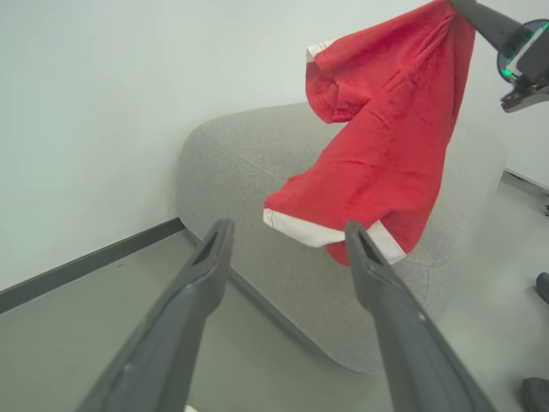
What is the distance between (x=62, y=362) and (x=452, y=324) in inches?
33.10

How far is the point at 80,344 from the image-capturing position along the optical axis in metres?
0.488

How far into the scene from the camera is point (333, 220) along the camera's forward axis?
0.287 m

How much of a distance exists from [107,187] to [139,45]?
0.270 meters

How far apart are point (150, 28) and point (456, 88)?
476 millimetres

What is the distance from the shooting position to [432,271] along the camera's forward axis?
13.99 inches

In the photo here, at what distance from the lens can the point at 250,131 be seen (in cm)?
53.2

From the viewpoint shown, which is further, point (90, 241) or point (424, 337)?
point (90, 241)

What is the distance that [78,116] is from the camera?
457 millimetres

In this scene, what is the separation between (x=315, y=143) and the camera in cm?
51.2

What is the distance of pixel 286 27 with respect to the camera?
674 mm

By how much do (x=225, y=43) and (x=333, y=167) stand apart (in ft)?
1.490

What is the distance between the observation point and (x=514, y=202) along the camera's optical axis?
1244mm

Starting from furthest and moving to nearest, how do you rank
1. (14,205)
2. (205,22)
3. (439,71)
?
(205,22)
(14,205)
(439,71)

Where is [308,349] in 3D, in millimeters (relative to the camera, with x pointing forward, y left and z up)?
(556, -72, -301)

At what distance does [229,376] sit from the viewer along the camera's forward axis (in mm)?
492

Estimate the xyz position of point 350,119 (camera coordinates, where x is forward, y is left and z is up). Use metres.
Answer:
(0.317, -0.089, 0.100)

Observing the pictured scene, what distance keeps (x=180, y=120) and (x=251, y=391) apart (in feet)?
1.824

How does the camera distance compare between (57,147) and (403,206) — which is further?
(57,147)

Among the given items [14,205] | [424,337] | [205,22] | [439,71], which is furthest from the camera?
[205,22]

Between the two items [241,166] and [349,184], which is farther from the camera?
[241,166]

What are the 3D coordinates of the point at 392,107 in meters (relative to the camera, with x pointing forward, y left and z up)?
(0.275, -0.120, 0.100)

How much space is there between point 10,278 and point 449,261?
0.746m
